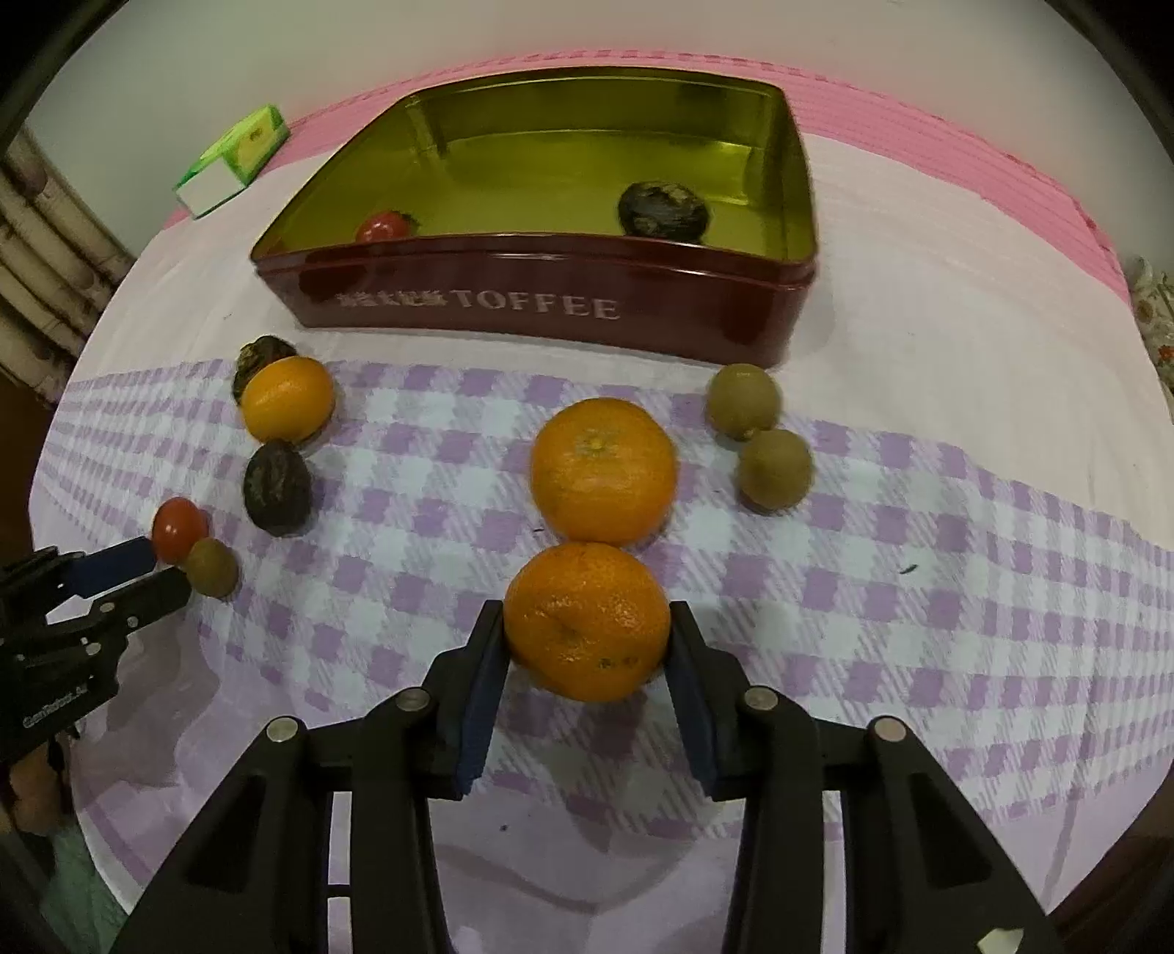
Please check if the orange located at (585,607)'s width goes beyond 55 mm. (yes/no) No
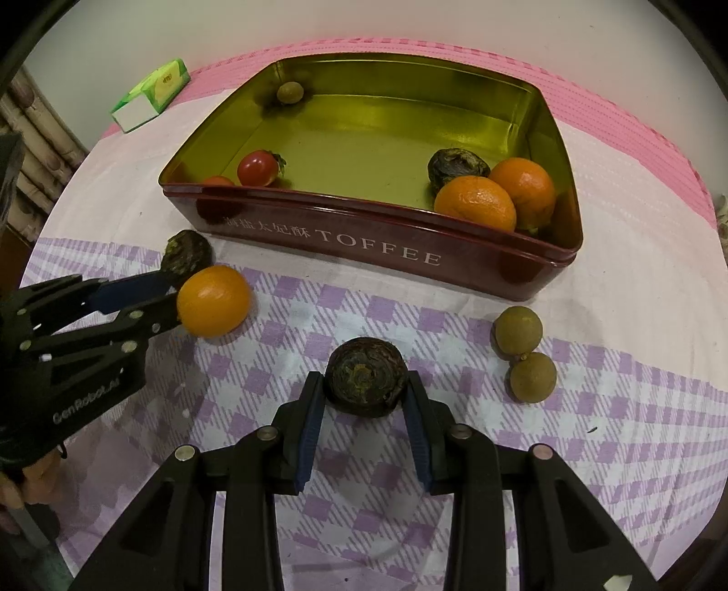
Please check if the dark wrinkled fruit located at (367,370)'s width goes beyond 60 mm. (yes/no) No
